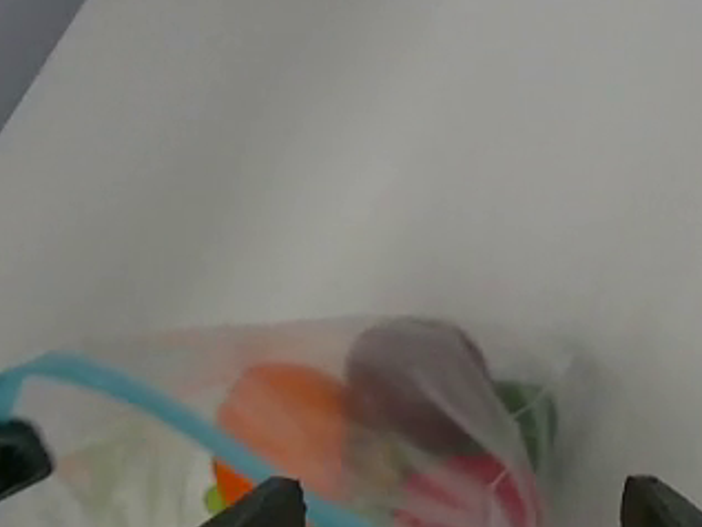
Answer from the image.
closest to lens, point (419, 45) or point (14, 162): Point (419, 45).
est. distance point (468, 331) to point (632, 9): 22.5cm.
lens-to-point (60, 164) distance: 70.4cm.
point (419, 486) z distance from camera: 34.4cm.
viewer distance to point (468, 331): 48.0cm.
